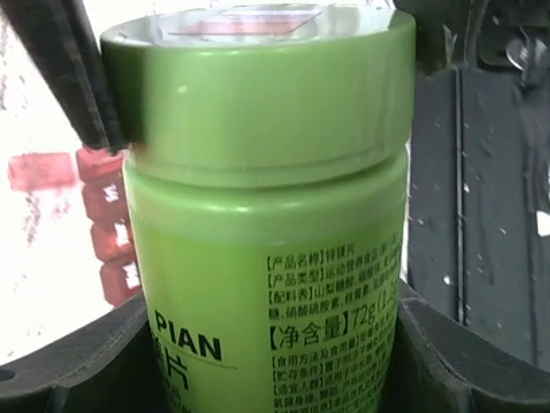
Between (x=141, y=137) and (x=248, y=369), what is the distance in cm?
3.9

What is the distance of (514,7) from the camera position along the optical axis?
1.280 feet

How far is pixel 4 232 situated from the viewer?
0.365 meters

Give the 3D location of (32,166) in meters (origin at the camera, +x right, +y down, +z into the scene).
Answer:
(-0.154, -0.026, 0.345)

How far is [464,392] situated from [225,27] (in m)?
0.060

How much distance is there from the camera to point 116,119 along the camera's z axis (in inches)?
2.82

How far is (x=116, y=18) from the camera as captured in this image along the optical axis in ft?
1.404

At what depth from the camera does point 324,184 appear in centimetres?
7.2

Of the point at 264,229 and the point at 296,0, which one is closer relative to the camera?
the point at 264,229

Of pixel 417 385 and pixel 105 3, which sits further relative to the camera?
pixel 105 3

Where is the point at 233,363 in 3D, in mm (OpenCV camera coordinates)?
(-7, 25, 83)

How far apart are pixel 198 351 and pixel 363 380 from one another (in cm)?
3.0

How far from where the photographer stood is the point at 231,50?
0.063 m

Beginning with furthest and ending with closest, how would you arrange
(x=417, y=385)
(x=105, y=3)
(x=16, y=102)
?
(x=105, y=3) > (x=16, y=102) > (x=417, y=385)

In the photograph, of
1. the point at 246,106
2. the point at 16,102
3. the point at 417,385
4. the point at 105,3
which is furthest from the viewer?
the point at 105,3

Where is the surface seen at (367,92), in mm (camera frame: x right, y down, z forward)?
(12, -15, 69)

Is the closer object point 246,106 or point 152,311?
point 246,106

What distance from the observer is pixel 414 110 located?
379 millimetres

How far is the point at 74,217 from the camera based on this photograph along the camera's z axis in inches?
14.38

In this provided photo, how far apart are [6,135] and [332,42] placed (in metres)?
0.390

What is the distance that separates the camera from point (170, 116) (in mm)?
68

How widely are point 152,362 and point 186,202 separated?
0.049 meters

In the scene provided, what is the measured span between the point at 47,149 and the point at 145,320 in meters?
0.320
